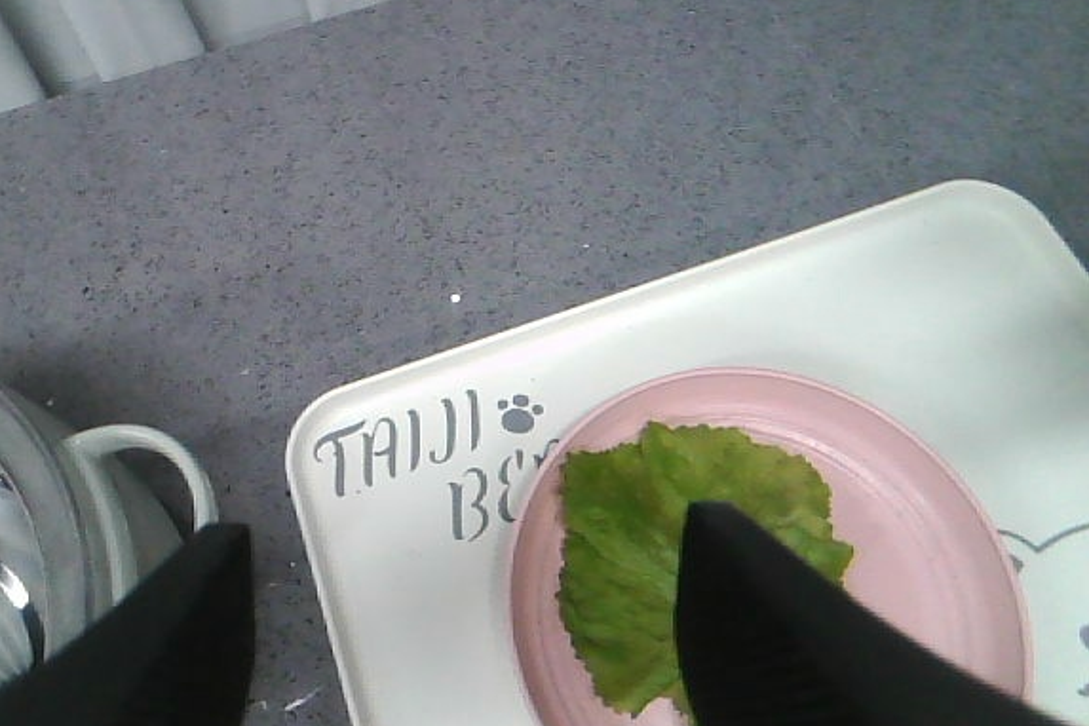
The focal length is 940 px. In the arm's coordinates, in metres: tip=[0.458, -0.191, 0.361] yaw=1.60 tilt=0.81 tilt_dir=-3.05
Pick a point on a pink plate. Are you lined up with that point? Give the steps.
Pink plate: at (932, 569)
Spot straight below the gripper: (488, 710)
Error right in the picture ≈ 0.186 m
Error up in the picture ≈ 0.055 m
Picture right, in the arm's axes = (cos(yaw), sin(yaw)) = (cos(1.60), sin(1.60)) = (-0.029, 1.000)
Picture up, in the arm's axes = (-sin(yaw), cos(yaw)) = (-1.000, -0.029)
Move = error right × picture right + error up × picture up = 0.186 × (-0.029, 1.000) + 0.055 × (-1.000, -0.029) = (-0.060, 0.184) m
New position = tip + move = (0.458, -0.191) + (-0.060, 0.184) = (0.398, -0.007) m
Distance to move = √((-0.060)² + 0.184²) = 0.194 m
Lined up (within 0.02 m)? 0.194 ≥ 0.02, so no
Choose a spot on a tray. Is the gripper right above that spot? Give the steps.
Tray: at (936, 303)
Spot straight below the gripper: (488, 710)
Error right in the picture ≈ 0.213 m
Error up in the picture ≈ 0.179 m
Picture right, in the arm's axes = (cos(yaw), sin(yaw)) = (cos(1.60), sin(1.60)) = (-0.029, 1.000)
Picture up, in the arm's axes = (-sin(yaw), cos(yaw)) = (-1.000, -0.029)
Move = error right × picture right + error up × picture up = 0.213 × (-0.029, 1.000) + 0.179 × (-1.000, -0.029) = (-0.185, 0.208) m
New position = tip + move = (0.458, -0.191) + (-0.185, 0.208) = (0.273, 0.017) m
Distance to move = √((-0.185)² + 0.208²) = 0.278 m
Lined up (within 0.02 m)? 0.278 ≥ 0.02, so no
